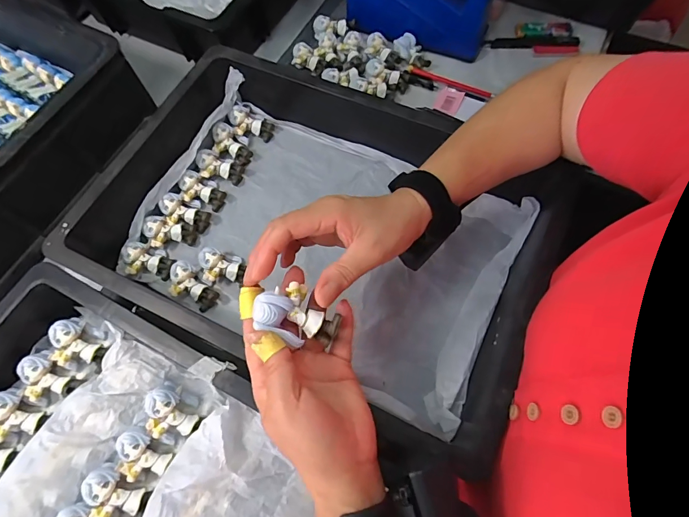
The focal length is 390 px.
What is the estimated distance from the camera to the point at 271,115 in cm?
51.9

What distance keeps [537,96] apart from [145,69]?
21.97 inches

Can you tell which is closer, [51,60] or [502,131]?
[502,131]

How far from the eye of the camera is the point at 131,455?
13.15 inches

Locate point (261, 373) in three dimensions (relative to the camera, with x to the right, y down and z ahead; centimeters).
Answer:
(-5.6, 7.8, 26.5)

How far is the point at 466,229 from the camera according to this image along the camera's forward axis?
447 millimetres

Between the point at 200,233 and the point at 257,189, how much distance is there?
88 millimetres

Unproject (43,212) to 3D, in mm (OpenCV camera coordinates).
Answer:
(-348, -53, 452)

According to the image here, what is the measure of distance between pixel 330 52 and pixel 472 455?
519mm

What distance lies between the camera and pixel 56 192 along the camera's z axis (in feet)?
1.487

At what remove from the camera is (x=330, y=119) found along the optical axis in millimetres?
472

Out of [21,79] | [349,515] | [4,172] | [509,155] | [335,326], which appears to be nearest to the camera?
[349,515]

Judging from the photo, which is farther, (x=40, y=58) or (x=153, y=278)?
(x=40, y=58)

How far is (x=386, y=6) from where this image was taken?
1.717 ft

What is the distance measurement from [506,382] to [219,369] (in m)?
0.231

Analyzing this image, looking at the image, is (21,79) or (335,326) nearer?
(335,326)

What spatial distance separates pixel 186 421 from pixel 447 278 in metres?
0.295

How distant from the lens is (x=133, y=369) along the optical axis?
36.0cm

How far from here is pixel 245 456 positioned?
0.329 m

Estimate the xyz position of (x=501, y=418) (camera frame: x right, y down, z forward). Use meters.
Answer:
(0.120, 0.122, 0.297)

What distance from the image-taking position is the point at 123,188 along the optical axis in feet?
1.520

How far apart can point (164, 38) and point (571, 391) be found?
672 millimetres

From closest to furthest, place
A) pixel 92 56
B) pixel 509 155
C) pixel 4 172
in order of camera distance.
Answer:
pixel 509 155 → pixel 4 172 → pixel 92 56
